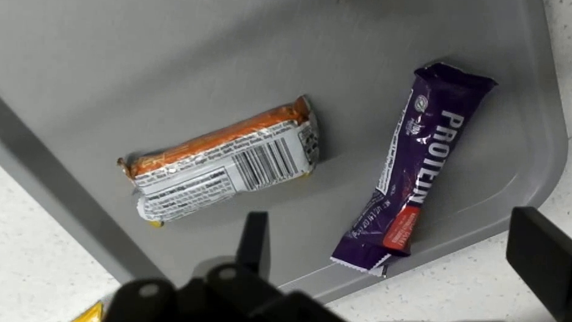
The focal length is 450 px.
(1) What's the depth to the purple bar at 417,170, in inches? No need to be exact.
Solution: About 10 in
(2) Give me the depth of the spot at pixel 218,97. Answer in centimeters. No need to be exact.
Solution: About 26 cm
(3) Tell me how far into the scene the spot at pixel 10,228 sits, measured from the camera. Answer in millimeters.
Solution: About 305 mm
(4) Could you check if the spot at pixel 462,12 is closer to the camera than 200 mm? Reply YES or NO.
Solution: NO
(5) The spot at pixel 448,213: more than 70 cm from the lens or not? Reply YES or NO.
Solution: NO
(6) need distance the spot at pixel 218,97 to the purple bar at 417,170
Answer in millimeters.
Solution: About 125 mm
